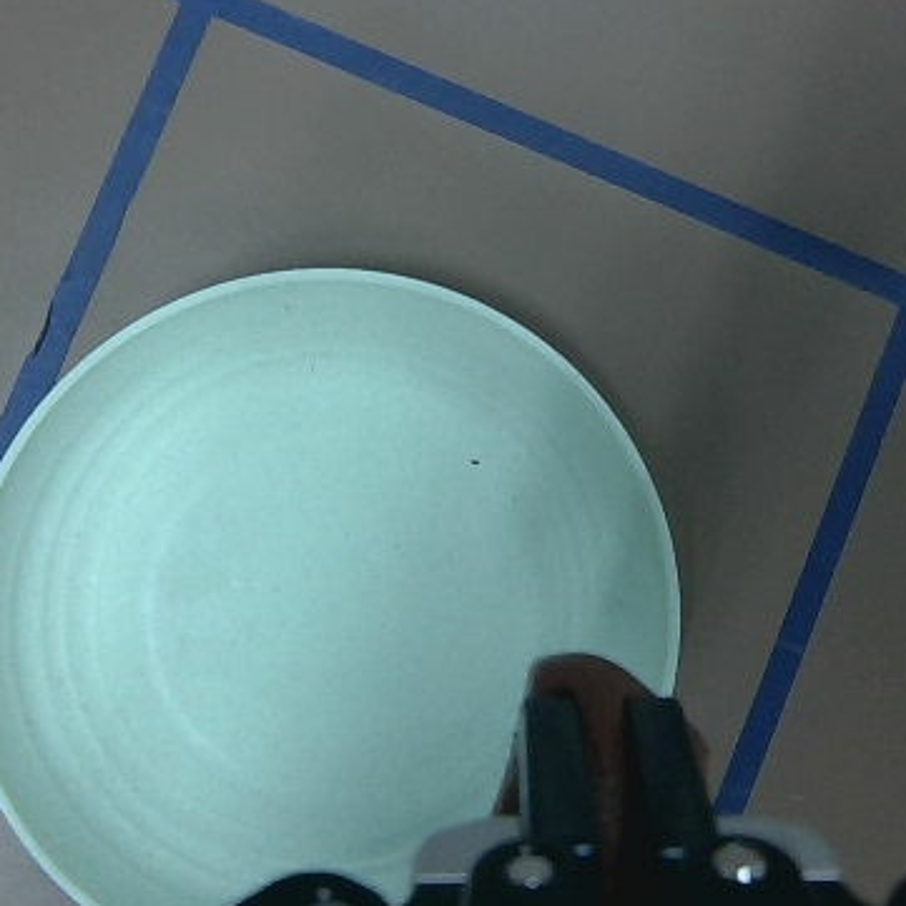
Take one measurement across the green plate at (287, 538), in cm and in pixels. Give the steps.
True size ≈ 19.8 cm
Edge pixels: (7, 814), (572, 371)
Apparent size = √((572 − 7)² + (814 − 371)²) = 718 px
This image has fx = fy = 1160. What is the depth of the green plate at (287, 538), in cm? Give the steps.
Depth = focal length × true size ÷ apparent size = 1160 × 19.8 ÷ 718 = 32.0 cm
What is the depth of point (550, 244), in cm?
35.9
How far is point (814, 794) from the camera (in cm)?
36.4
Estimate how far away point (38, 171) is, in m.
0.34
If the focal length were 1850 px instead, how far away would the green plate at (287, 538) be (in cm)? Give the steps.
Depth = focal length × true size ÷ apparent size = 1850 × 19.8 ÷ 718 = 51.0 cm
